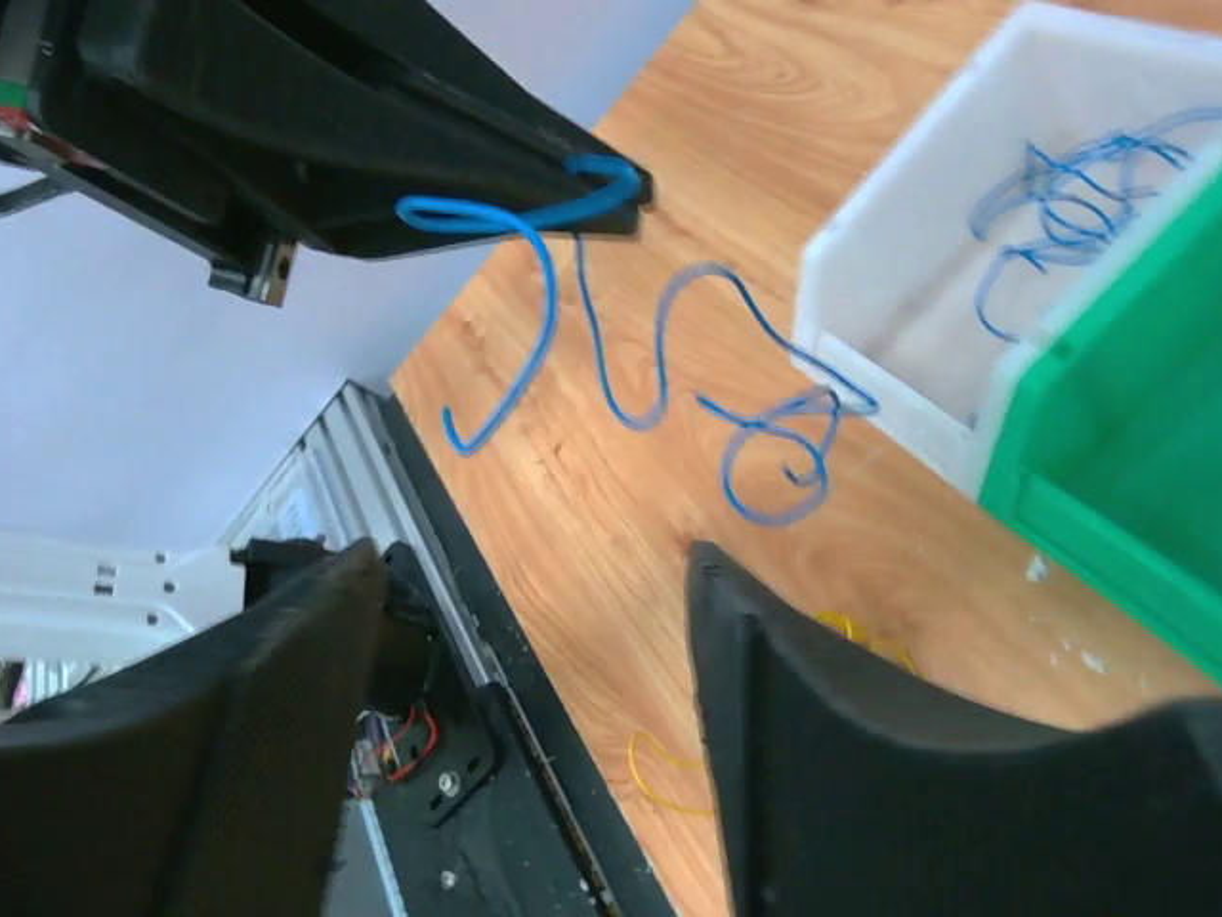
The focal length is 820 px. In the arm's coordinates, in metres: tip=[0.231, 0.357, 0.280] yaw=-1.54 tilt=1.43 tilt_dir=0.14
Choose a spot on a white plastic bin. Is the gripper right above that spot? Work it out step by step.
White plastic bin: pixel (1079, 75)
Spot straight below the gripper: (955, 765)
Gap right in the picture ≈ 0.128 m
Gap up in the picture ≈ 0.259 m
Picture right, in the arm's axes = (cos(yaw), sin(yaw)) = (cos(-1.54), sin(-1.54)) = (0.031, -1.000)
Picture up, in the arm's axes = (-sin(yaw), cos(yaw)) = (1.000, 0.031)
Move = gap right · picture right + gap up · picture up = 0.128 · (0.031, -1.000) + 0.259 · (1.000, 0.031) = (0.263, -0.120) m
Goal = tip + move = (0.231, 0.357) + (0.263, -0.120) = (0.494, 0.237) m
Distance to move = √(0.263² + (-0.120)²) = 0.289 m
Lined up (within 0.02 m)? 0.289 ≥ 0.02, so no
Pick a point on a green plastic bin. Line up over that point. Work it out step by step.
Green plastic bin: pixel (1186, 469)
Spot straight below the gripper: (955, 765)
Gap right in the picture ≈ 0.111 m
Gap up in the picture ≈ 0.098 m
Picture right, in the arm's axes = (cos(yaw), sin(yaw)) = (cos(-1.54), sin(-1.54)) = (0.031, -1.000)
Picture up, in the arm's axes = (-sin(yaw), cos(yaw)) = (1.000, 0.031)
Move = gap right · picture right + gap up · picture up = 0.111 · (0.031, -1.000) + 0.098 · (1.000, 0.031) = (0.101, -0.108) m
Goal = tip + move = (0.231, 0.357) + (0.101, -0.108) = (0.332, 0.249) m
Distance to move = √(0.101² + (-0.108)²) = 0.148 m
Lined up before moving (within 0.02 m)? 0.148 ≥ 0.02, so no
